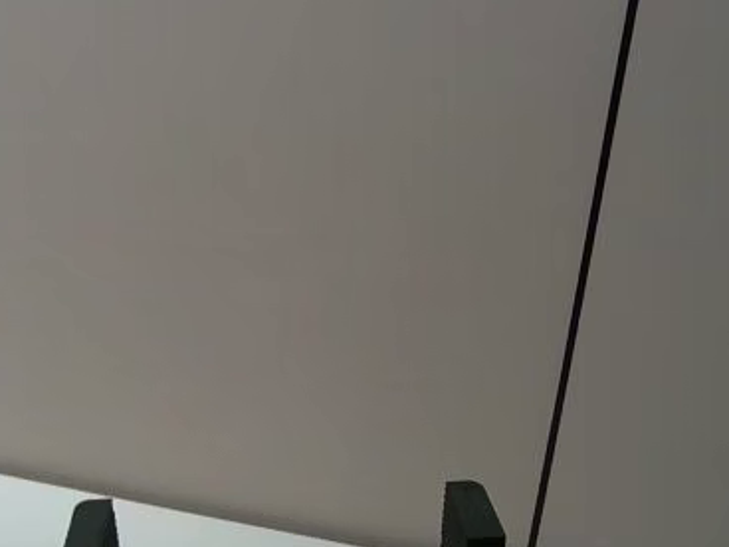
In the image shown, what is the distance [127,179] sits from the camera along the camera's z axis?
1.328 feet

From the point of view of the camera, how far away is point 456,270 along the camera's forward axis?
406 millimetres

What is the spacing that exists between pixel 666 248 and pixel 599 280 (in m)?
0.03

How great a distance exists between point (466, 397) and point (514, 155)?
5.29 inches

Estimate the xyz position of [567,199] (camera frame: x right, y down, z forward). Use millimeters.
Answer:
(95, -35, 386)

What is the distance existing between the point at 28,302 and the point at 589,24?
331 mm

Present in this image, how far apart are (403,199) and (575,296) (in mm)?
99

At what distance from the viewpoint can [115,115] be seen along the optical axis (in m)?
0.39

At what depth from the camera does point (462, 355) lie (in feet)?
1.39

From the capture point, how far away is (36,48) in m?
0.38

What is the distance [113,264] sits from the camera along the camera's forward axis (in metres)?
0.42

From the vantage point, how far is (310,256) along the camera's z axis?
0.41m

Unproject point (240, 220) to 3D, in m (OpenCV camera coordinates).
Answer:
(-0.066, -0.028, 0.408)

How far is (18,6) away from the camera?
37.8 centimetres

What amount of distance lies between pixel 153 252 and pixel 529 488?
0.25 m

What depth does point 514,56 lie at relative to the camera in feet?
1.19

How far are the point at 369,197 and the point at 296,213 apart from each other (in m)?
0.04

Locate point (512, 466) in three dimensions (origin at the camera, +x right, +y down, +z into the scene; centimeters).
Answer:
(8.2, 10.9, 44.4)
